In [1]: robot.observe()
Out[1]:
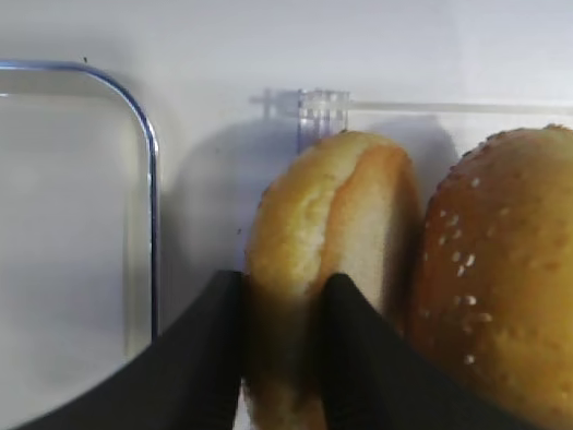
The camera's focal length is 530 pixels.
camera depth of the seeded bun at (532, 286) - 4 inches
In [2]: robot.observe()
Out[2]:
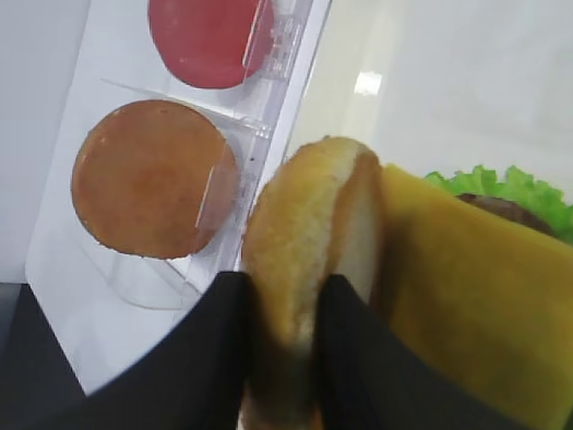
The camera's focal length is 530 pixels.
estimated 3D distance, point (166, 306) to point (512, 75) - 11 inches
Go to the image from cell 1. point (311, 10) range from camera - 7 inches
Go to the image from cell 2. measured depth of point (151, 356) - 3 inches
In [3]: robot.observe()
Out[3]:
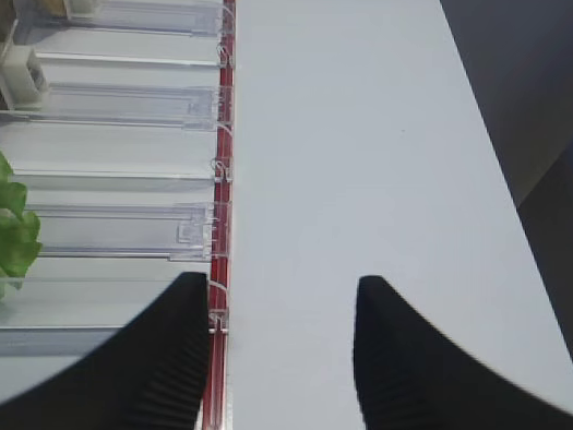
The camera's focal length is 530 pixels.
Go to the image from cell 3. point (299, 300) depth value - 12 inches
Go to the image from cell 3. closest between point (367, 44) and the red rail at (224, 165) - the red rail at (224, 165)
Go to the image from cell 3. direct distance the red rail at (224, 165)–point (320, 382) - 6 inches
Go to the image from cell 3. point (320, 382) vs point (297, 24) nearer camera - point (320, 382)
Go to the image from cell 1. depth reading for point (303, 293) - 4 inches
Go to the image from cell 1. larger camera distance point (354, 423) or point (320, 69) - point (320, 69)
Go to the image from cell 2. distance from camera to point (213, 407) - 3 inches
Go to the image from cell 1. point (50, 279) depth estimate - 9 inches
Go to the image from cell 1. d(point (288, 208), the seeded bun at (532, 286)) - 2 inches
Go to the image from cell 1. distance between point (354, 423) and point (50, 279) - 7 inches
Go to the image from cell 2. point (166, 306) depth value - 15 inches
